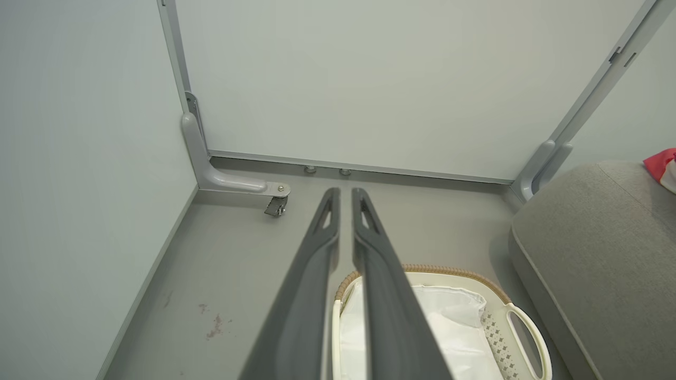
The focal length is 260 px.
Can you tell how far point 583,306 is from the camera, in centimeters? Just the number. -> 41.6
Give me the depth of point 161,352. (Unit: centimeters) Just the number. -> 41.7
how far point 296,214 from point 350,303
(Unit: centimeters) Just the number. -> 32.0
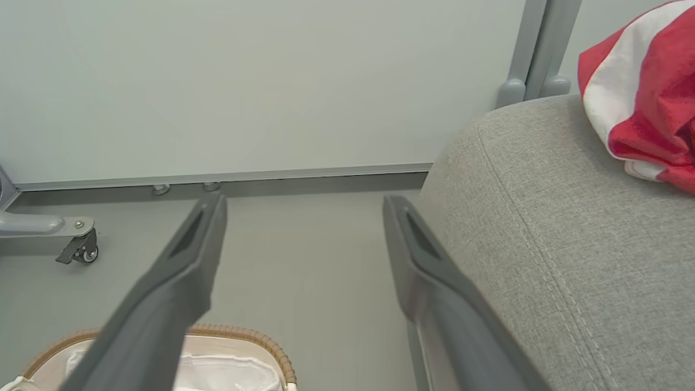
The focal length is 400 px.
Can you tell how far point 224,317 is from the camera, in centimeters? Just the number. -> 60.2
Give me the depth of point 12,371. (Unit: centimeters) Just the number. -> 52.9
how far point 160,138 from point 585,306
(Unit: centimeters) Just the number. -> 67.4
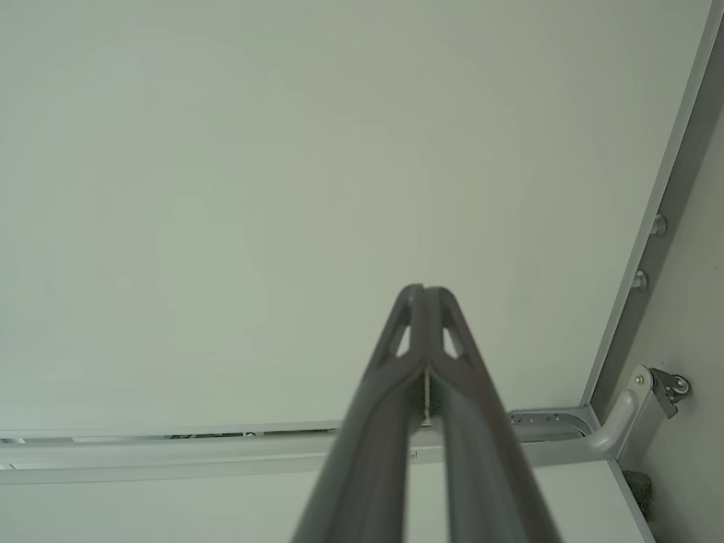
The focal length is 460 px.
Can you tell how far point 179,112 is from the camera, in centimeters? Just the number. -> 60.4
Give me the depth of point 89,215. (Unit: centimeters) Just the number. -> 67.6
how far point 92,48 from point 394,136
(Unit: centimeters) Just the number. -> 38.1
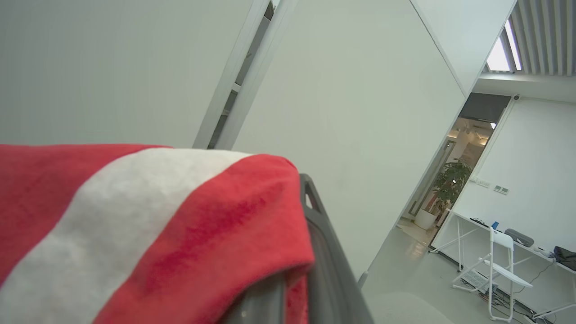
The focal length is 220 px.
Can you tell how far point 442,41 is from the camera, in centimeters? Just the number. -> 79.8
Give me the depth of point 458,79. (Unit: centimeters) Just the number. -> 94.8
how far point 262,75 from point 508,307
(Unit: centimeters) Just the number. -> 353.1
